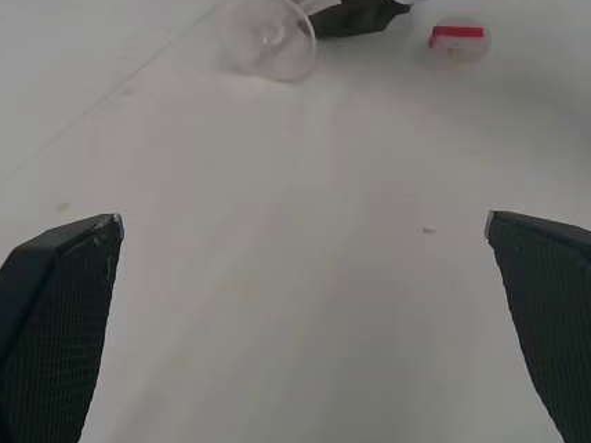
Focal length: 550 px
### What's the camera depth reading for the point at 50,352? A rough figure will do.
That's 0.07m.

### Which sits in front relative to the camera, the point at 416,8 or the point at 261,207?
Pretty sure it's the point at 261,207.

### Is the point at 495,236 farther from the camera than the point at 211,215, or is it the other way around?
The farther one is the point at 211,215.

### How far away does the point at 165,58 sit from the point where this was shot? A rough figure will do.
Roughly 0.36m.

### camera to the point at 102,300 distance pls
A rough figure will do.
0.09m or so.

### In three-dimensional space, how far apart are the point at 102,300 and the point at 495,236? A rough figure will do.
Straight line: 0.07m.

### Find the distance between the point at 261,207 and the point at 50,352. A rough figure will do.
I'd say 0.21m.

